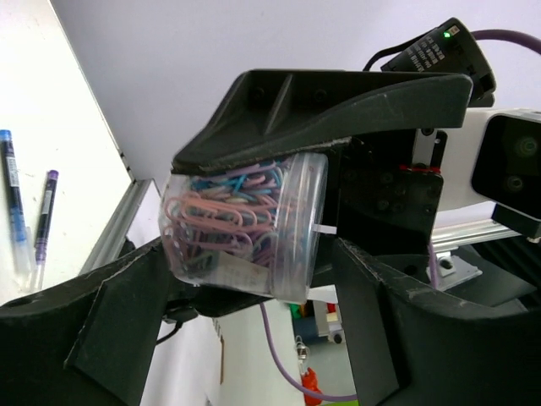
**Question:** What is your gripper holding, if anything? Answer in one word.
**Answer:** Container

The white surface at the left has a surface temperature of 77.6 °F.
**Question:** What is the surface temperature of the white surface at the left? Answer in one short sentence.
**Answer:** The white surface's temperature is 77.6 °F.

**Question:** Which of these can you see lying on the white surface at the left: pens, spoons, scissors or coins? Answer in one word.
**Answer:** Pens

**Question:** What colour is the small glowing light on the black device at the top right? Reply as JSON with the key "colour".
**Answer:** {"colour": "green"}

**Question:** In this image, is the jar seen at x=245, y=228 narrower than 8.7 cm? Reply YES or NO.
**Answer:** YES

